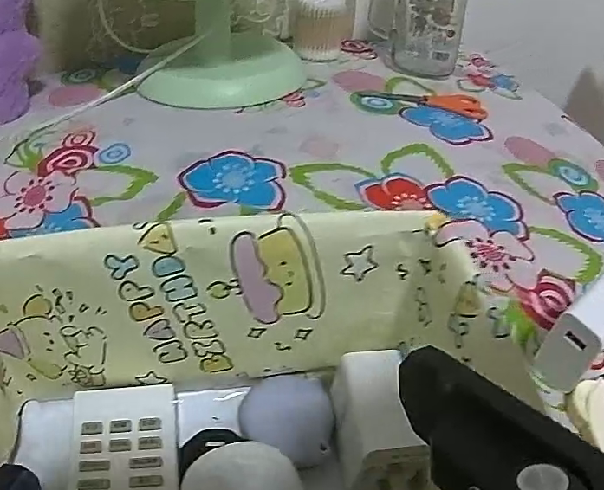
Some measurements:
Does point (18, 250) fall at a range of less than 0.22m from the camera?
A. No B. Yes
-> B
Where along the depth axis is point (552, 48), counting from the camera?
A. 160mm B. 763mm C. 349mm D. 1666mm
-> B
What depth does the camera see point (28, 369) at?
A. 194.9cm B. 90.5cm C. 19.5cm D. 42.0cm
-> C
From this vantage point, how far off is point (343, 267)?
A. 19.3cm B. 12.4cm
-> A
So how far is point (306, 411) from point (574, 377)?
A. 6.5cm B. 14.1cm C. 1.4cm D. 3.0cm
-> B
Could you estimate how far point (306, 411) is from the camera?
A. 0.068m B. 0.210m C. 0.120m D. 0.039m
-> B
